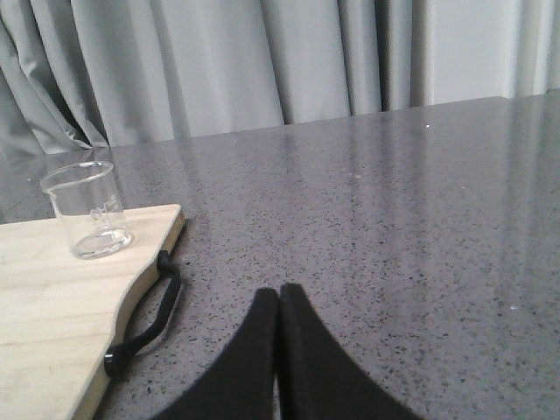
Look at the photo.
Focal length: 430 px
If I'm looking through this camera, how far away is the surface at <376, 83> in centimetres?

69.9 cm

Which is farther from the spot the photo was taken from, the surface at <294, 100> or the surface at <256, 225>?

the surface at <294, 100>

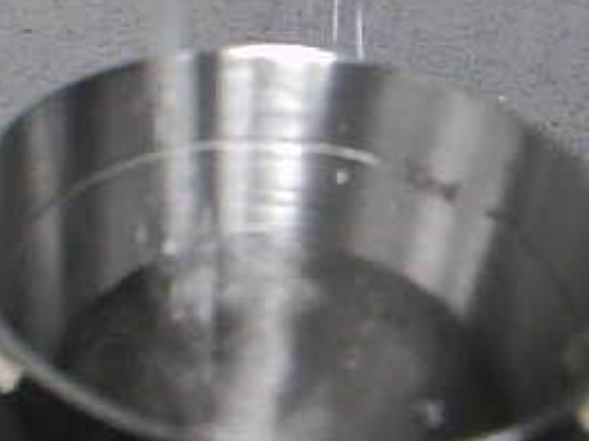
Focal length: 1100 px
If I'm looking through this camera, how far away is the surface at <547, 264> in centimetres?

9.4 cm

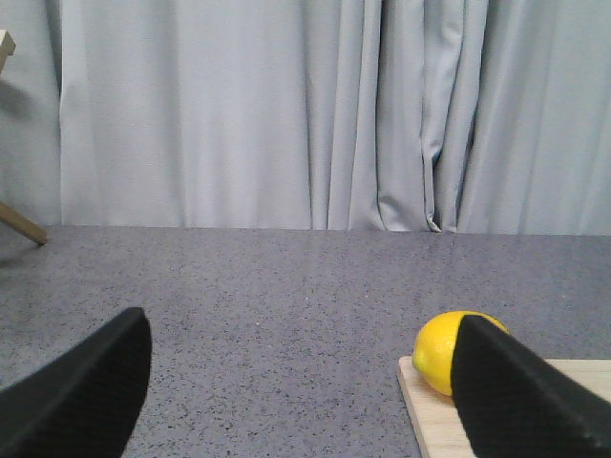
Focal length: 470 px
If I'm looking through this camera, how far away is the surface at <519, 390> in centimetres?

8.9 cm

